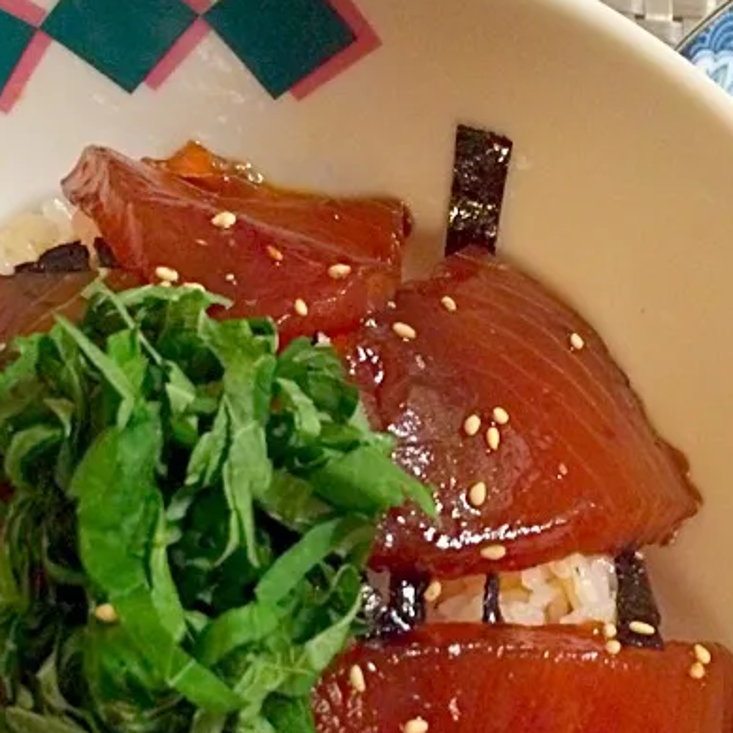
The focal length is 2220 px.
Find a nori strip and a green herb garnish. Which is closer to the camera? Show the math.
Nori strip: at (477, 189), depth ~ 28.7 cm
Green herb garnish: at (161, 547), depth ~ 23.2 cm
Comparison: 23.2 < 28.7
Closer: green herb garnish
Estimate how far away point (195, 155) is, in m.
0.286
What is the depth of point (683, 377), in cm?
27.8
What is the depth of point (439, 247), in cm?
29.1
